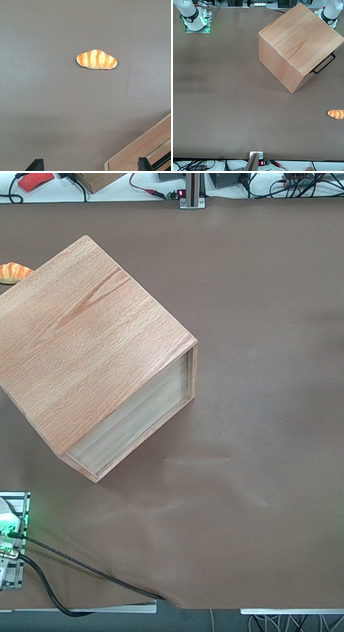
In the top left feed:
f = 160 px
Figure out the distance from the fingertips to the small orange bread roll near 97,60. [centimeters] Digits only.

39.8

